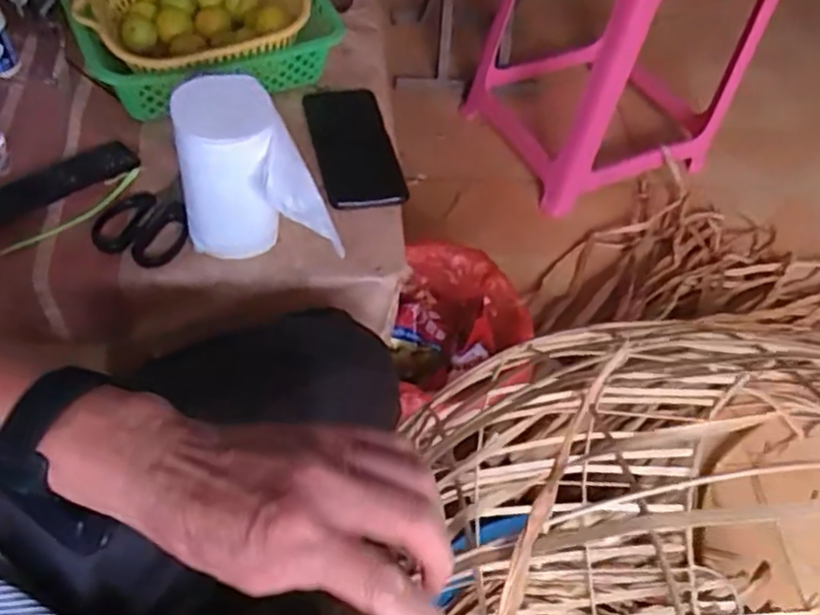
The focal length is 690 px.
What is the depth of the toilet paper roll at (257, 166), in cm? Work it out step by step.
Edges: (245, 74), (245, 259)
Real size ≈ 14.9 cm
Apparent size = 259 − 74 = 185 px
Depth = focal length × real size ÷ apparent size = 690 × 14.9 ÷ 185 = 55.6 cm
